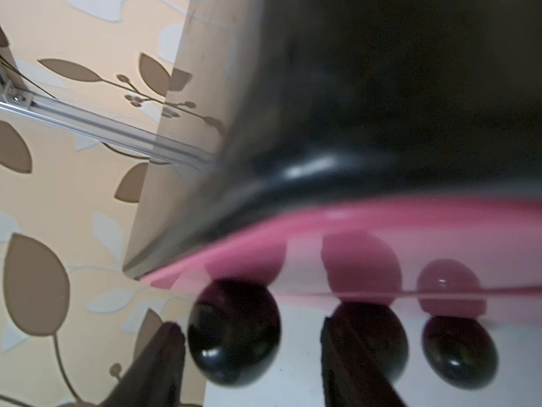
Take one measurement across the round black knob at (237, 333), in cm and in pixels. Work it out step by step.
Actual size ~ 2.8 cm
Opposite edges: (188, 327), (279, 339)
Size in the image = sqrt((279 - 188)**2 + (339 - 327)**2) = 92 px
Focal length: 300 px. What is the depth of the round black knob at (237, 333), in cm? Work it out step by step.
Depth = focal length * actual size / size in the image = 300 * 2.8 / 92 = 9.1 cm
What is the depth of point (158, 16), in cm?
32.1
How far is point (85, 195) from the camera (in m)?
0.512
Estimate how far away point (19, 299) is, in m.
0.437
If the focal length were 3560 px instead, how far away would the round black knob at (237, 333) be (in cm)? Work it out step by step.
Depth = focal length * actual size / size in the image = 3560 * 2.8 / 92 = 108.3 cm
